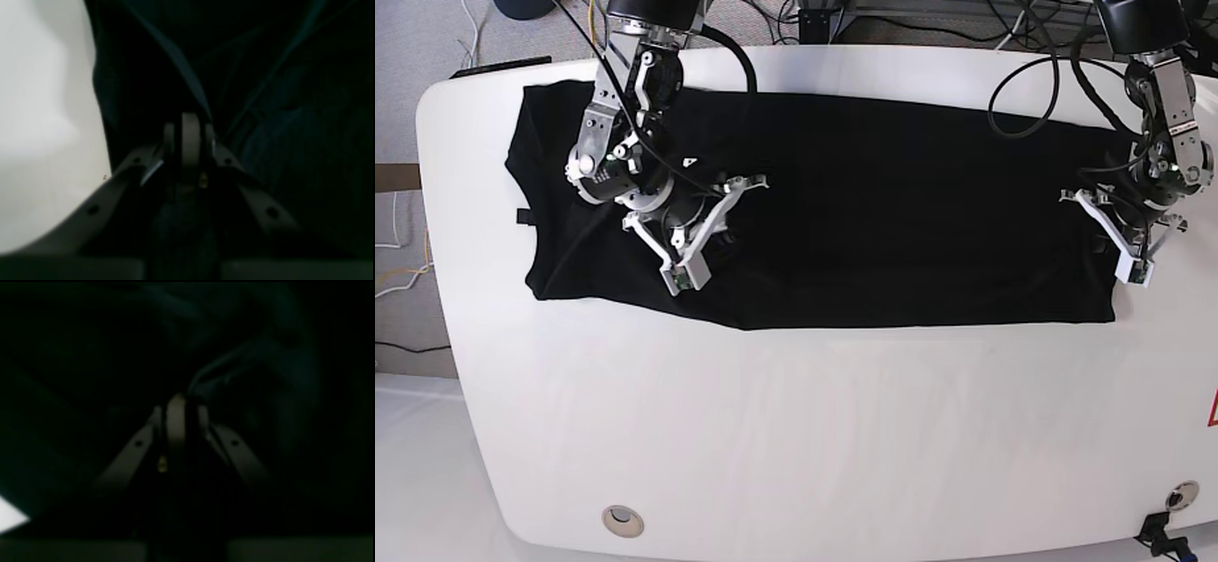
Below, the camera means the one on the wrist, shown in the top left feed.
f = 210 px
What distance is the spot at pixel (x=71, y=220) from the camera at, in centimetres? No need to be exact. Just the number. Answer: 6
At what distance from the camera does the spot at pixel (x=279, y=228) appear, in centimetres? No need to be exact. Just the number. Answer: 6
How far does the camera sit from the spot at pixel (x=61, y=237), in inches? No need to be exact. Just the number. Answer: 2
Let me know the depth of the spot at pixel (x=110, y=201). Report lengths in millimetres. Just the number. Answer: 65
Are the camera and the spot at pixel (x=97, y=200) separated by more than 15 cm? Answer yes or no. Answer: no
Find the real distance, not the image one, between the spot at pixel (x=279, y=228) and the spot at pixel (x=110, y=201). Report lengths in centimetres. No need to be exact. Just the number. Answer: 5
